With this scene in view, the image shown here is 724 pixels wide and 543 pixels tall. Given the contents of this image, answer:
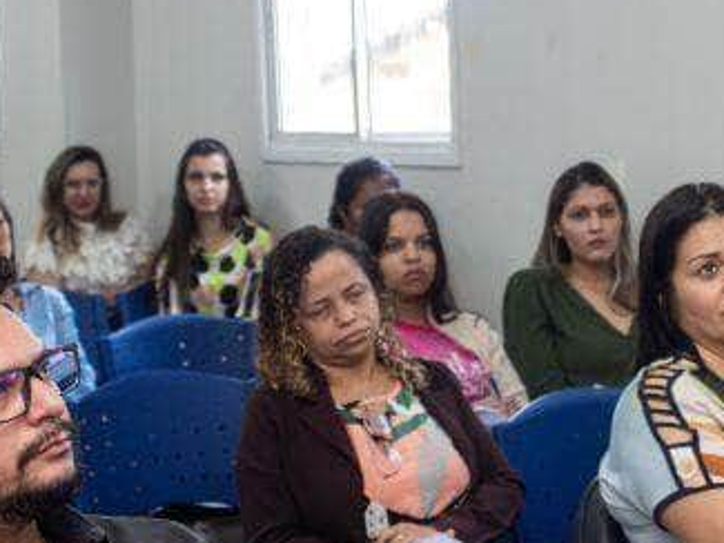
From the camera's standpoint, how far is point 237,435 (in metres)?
3.64

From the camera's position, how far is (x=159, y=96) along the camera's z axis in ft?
25.4

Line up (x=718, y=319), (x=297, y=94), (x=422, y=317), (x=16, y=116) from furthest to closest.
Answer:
(x=16, y=116), (x=297, y=94), (x=422, y=317), (x=718, y=319)

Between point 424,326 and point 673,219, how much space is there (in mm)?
2027

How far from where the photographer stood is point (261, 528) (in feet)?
10.2

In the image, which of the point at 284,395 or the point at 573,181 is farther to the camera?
the point at 573,181

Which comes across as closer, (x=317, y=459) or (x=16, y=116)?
(x=317, y=459)

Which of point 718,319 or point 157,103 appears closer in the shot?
point 718,319

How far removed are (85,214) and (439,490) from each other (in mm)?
3893

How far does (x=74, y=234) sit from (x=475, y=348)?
8.52 ft

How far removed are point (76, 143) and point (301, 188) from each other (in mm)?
1427

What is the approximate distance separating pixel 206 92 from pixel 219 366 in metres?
2.86

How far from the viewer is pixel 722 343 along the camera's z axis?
2.58 metres

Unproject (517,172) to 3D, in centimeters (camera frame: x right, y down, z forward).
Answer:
(49, -31, 548)

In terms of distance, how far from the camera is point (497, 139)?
18.2 ft

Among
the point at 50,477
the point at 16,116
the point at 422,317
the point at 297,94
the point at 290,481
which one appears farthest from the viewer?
the point at 16,116

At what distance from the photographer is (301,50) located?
6.77 metres

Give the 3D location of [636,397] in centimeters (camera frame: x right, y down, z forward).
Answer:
(39, 18, 244)

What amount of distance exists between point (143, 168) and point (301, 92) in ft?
4.39

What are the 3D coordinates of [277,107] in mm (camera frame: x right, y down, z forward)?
(-335, -652, 6915)

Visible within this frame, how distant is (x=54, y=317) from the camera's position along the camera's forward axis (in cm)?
508

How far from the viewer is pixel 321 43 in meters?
6.63

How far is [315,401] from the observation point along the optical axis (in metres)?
3.23
